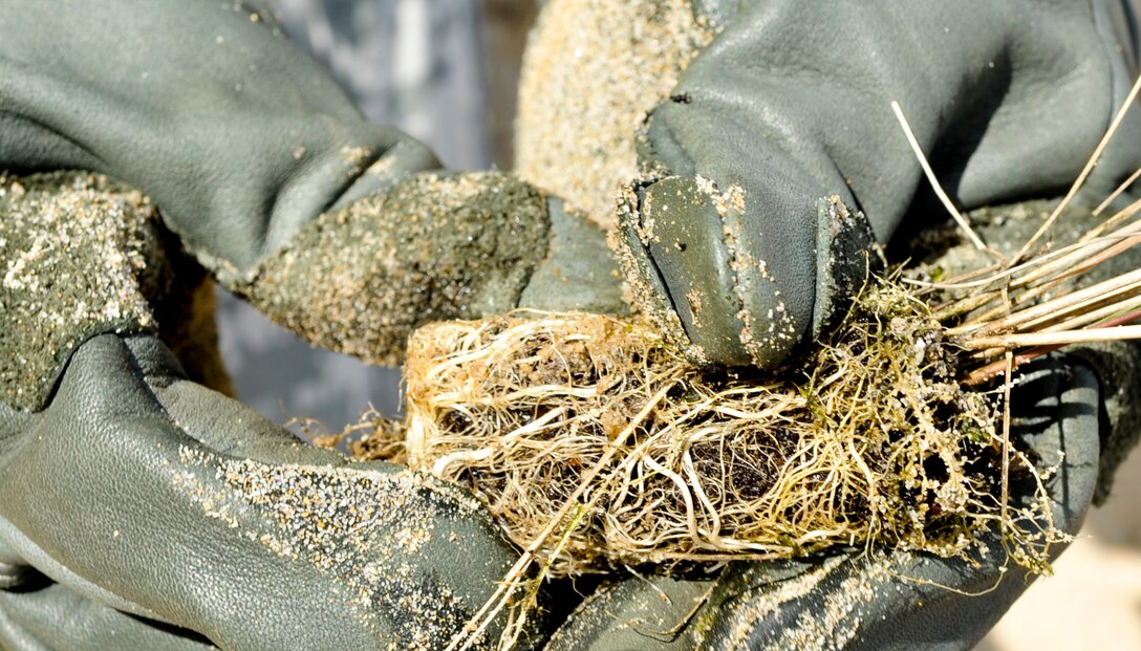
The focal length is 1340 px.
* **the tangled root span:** 0.120 m
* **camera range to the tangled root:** 0.250 m
